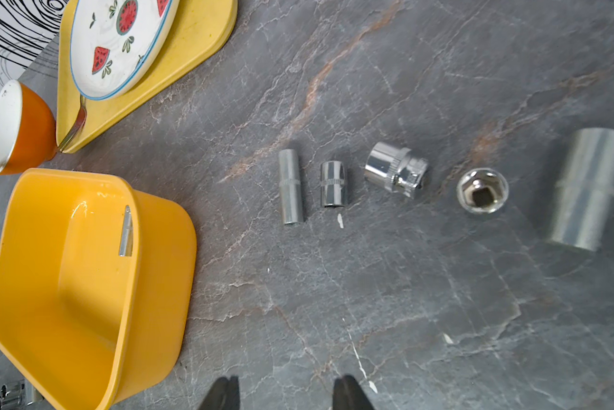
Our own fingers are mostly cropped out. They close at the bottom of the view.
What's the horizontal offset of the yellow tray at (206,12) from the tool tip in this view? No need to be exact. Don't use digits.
seven centimetres left
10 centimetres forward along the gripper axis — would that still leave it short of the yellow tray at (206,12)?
yes
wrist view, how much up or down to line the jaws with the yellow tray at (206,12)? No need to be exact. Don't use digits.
eleven centimetres up
